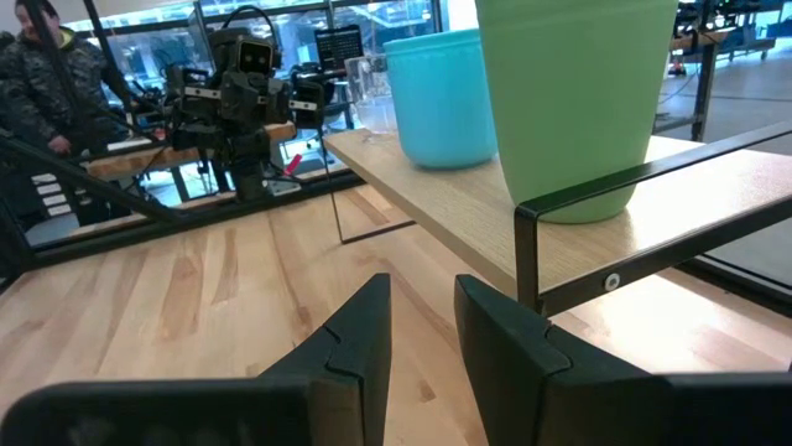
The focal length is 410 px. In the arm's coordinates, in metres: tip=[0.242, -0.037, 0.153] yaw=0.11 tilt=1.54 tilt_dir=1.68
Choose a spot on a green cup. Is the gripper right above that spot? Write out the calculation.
Green cup: pixel (576, 51)
Spot straight below the gripper: below the picture
Gap right in the picture ≈ 0.066 m
Gap up in the picture ≈ 0.070 m
Picture right, in the arm's axes = (cos(yaw), sin(yaw)) = (cos(0.11), sin(0.11)) = (0.994, 0.110)
Picture up, in the arm's axes = (-sin(yaw), cos(yaw)) = (-0.110, 0.994)
Move = gap right * picture right + gap up * picture up = 0.066 * (0.994, 0.110) + 0.070 * (-0.110, 0.994) = (0.058, 0.077) m
Target = tip + move = (0.242, -0.037) + (0.058, 0.077) = (0.300, 0.040) m
Distance to move = sqrt(0.058^2 + 0.077^2) = 0.096 m
Lined up (within 0.02 m)? 0.096 >= 0.02, so no
